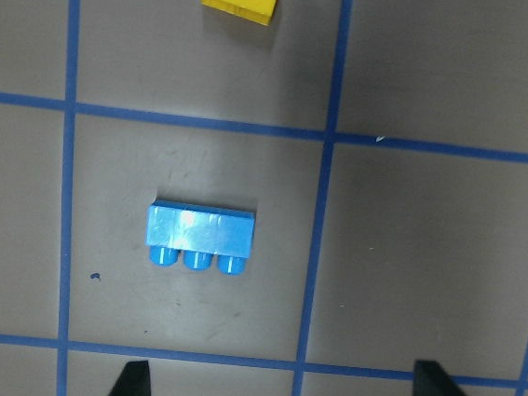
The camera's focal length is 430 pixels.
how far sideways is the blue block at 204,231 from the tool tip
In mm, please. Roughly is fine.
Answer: left 56 millimetres
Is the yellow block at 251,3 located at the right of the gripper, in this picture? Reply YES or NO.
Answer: NO
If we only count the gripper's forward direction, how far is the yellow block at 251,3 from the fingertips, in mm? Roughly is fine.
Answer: 219 millimetres
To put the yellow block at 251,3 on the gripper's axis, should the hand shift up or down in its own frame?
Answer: up
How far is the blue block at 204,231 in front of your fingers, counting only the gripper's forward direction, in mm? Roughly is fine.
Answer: 232 millimetres
